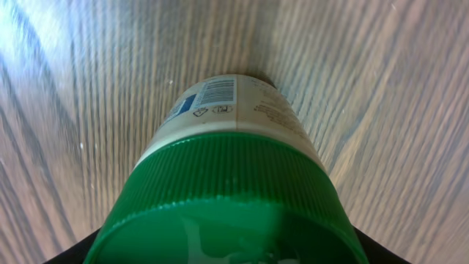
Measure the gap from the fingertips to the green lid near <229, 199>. 0.052 m
